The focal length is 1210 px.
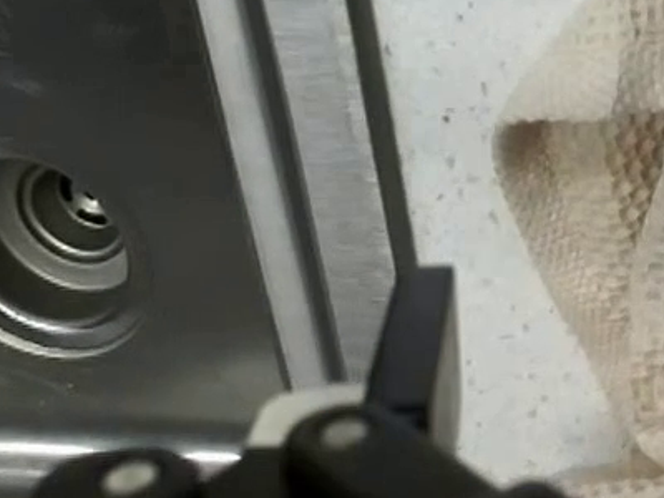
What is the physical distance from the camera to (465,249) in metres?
0.349

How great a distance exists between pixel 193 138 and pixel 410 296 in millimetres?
383

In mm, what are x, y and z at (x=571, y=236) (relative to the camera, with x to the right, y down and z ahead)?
(65, -3, 325)

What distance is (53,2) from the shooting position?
50.6 centimetres

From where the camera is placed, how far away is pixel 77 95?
0.530 metres

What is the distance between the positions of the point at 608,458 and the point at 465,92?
0.130m

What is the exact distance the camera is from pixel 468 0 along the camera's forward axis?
1.011 feet

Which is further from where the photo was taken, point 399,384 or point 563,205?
point 563,205

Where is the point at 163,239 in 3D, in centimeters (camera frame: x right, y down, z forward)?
(-7.2, -0.5, 56.2)

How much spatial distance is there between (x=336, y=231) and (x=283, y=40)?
0.059 metres

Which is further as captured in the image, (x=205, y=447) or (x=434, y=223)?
(x=205, y=447)

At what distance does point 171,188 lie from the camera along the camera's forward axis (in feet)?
1.780

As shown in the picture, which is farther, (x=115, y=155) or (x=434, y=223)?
(x=115, y=155)

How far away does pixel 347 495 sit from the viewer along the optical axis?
10.7 centimetres

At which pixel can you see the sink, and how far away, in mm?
(319,0), 317 mm

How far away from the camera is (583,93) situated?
0.275 meters

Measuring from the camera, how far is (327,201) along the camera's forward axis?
35.1 centimetres

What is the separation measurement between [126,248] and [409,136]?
0.265m
